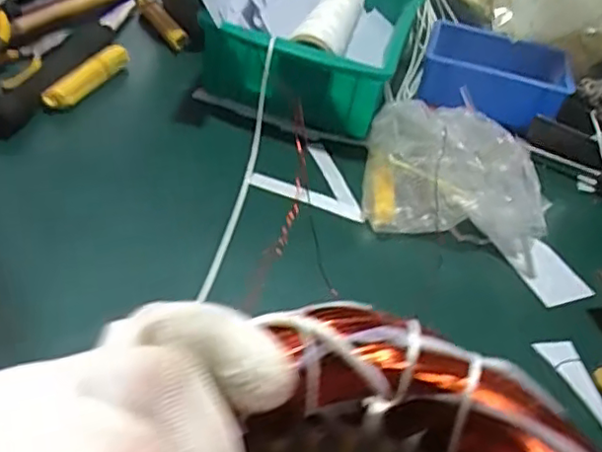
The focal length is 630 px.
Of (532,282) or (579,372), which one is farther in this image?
(532,282)

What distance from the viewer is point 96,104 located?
55.7 cm

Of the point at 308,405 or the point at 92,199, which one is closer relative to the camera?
the point at 308,405

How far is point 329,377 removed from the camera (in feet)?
0.567

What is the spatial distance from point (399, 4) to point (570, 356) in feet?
1.400

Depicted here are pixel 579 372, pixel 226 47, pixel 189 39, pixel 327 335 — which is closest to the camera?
pixel 327 335

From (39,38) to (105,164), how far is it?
160 mm

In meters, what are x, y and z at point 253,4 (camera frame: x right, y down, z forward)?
(-0.043, -0.199, 0.563)

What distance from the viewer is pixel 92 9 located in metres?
0.649

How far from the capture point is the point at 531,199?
1.530 ft

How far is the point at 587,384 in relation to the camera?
39.5 centimetres

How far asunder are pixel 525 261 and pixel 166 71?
1.235 feet

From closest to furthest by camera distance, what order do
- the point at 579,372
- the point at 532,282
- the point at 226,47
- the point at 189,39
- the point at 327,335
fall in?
the point at 327,335 < the point at 579,372 < the point at 532,282 < the point at 226,47 < the point at 189,39

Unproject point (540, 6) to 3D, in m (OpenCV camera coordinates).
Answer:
(0.236, -0.216, 0.616)

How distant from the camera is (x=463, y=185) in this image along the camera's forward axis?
0.503 m

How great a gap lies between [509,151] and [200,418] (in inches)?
15.27

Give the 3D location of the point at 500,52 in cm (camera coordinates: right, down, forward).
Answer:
(20.6, -17.8, 64.5)

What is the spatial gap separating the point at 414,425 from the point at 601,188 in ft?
1.498

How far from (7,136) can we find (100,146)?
2.85 inches

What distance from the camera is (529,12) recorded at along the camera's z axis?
623 millimetres

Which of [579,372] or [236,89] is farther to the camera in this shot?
[236,89]

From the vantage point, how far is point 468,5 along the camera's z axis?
0.718m

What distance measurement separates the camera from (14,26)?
0.588m
